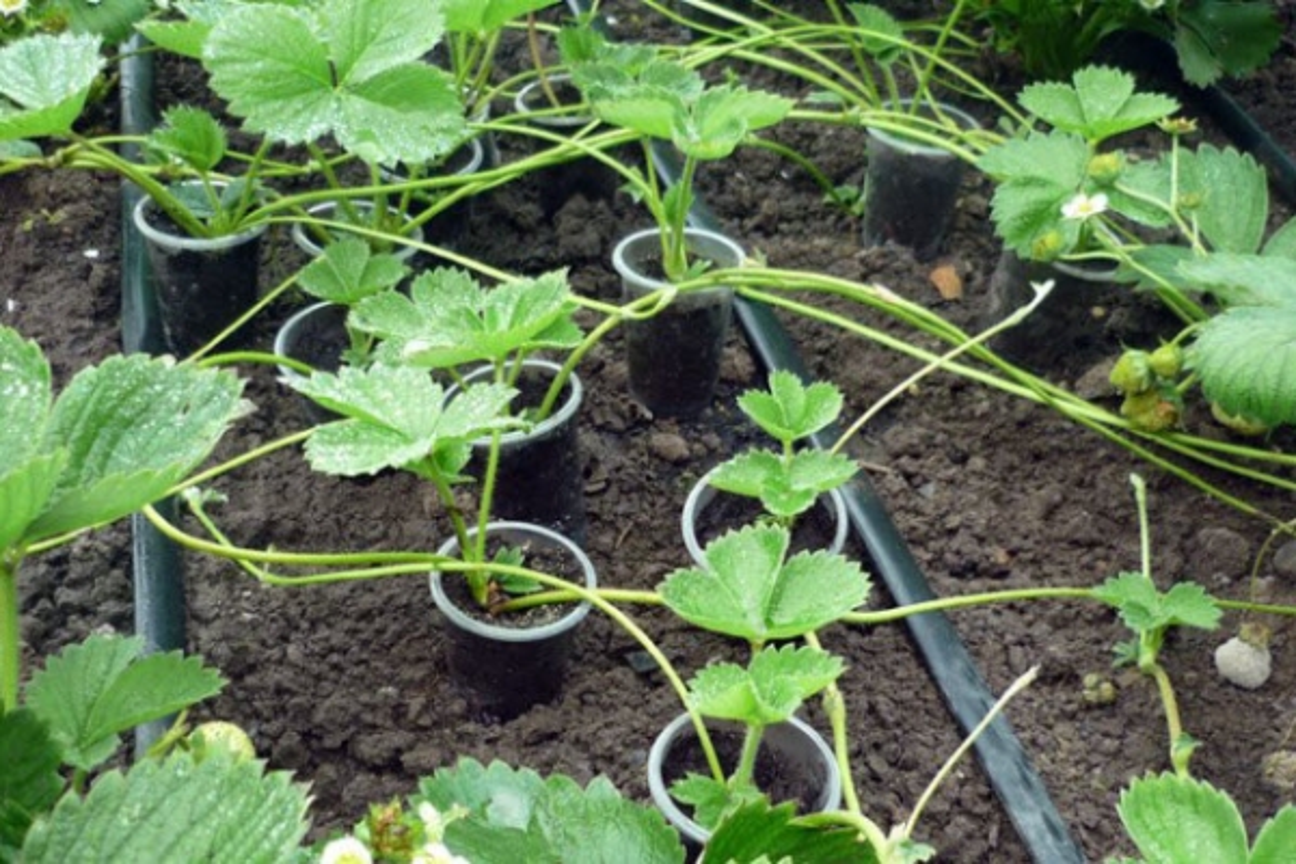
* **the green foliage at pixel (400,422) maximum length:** 9 cm.
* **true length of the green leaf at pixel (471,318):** 10 cm.
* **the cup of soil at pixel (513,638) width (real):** 7 cm.
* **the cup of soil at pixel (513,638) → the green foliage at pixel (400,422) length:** 15 cm.
